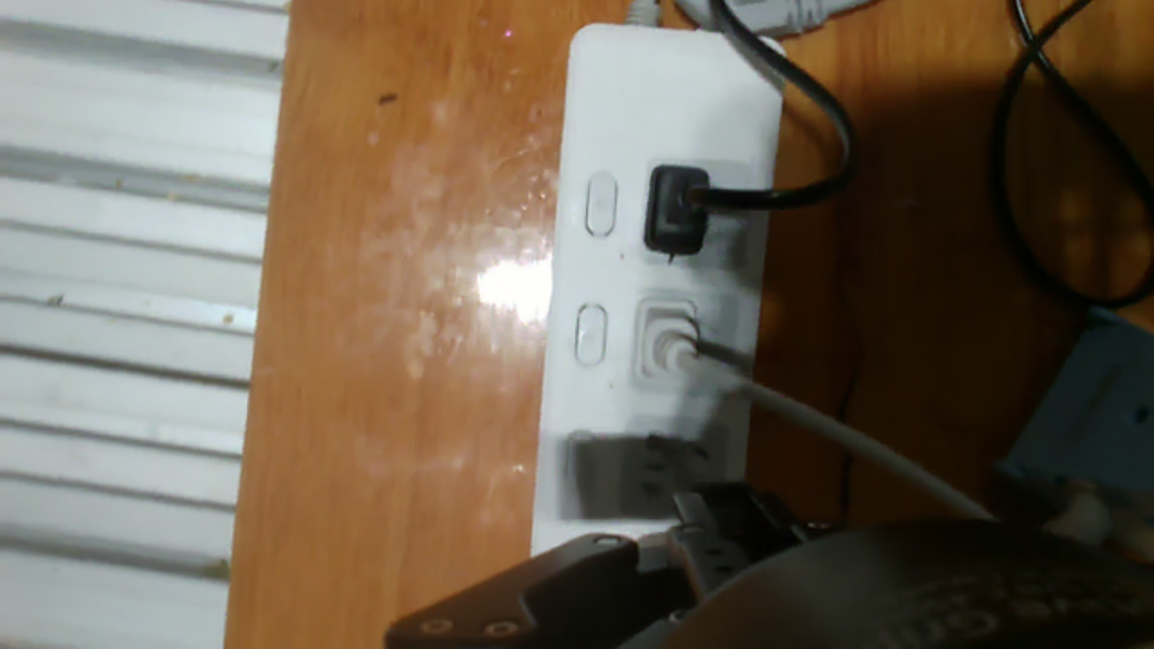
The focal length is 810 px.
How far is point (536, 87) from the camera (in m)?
0.296
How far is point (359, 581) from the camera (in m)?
0.305
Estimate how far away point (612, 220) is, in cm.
26.5
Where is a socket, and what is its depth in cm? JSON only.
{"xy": [671, 105], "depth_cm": 26.3}
